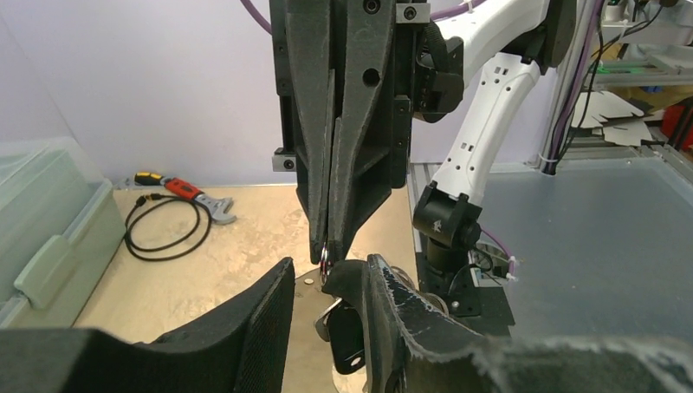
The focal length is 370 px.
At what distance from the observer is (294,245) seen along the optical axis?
0.668 m

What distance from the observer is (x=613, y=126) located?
0.886 m

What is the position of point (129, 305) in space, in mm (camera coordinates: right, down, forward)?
(-343, 172, 586)

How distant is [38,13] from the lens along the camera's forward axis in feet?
2.249

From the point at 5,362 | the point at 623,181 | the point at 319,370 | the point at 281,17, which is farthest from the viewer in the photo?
the point at 623,181

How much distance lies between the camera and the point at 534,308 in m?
0.521

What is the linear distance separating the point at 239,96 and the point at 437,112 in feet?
1.818

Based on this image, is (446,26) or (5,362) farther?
(446,26)

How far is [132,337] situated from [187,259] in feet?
0.501

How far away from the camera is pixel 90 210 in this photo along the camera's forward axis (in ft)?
1.980

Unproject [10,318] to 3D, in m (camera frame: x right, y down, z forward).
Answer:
(-0.403, 0.146, 0.447)

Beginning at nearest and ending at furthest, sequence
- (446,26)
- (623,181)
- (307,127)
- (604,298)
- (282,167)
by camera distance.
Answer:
1. (307,127)
2. (282,167)
3. (446,26)
4. (604,298)
5. (623,181)

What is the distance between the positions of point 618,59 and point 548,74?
27.11 inches

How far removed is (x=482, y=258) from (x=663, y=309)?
248 millimetres

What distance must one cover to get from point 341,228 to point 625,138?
38.42 inches

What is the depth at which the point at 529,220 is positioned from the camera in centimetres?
66.3

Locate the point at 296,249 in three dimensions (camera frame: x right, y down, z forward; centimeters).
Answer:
(-8.8, 9.3, 65.9)

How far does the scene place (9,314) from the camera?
450mm

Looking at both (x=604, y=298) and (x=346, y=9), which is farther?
(x=604, y=298)

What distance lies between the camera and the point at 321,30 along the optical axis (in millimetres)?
165

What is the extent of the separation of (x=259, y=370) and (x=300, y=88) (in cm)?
11.8

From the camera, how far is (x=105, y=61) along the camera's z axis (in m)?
0.733

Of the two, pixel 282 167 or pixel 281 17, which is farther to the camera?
pixel 282 167
